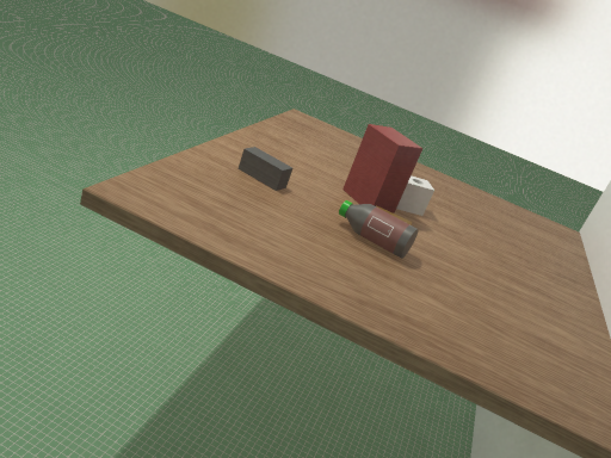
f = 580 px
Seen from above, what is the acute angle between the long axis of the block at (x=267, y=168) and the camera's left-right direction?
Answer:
Approx. 33 deg.
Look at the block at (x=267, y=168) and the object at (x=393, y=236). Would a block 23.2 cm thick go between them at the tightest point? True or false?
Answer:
False.
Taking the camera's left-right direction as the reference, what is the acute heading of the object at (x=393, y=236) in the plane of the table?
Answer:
Approx. 31 deg.
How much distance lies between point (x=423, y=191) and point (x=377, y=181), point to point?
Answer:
Approx. 13.1 cm.
